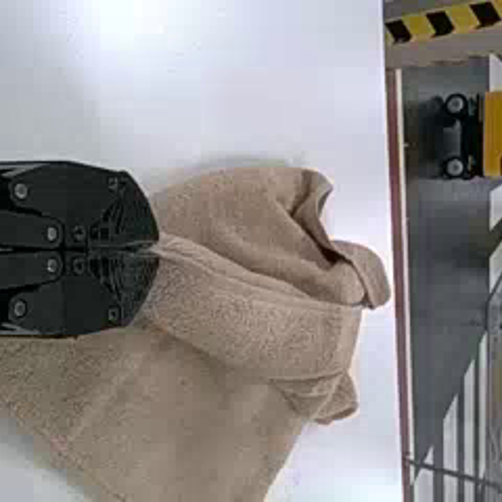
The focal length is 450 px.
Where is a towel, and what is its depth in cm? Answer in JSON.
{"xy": [166, 404], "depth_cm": 29.4}
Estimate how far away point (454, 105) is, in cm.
391.4
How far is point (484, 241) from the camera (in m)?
6.00
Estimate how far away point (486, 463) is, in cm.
642.0
